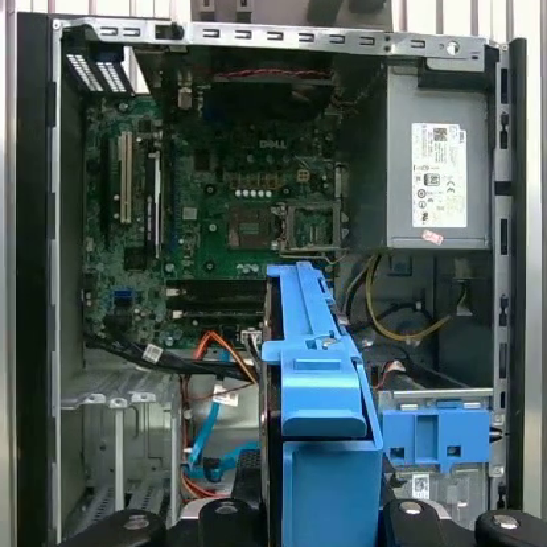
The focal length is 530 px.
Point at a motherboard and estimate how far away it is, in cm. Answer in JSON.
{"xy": [196, 201], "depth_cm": 51.3}
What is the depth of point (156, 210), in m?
0.439
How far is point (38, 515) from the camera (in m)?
0.348
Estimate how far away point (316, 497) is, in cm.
10.6
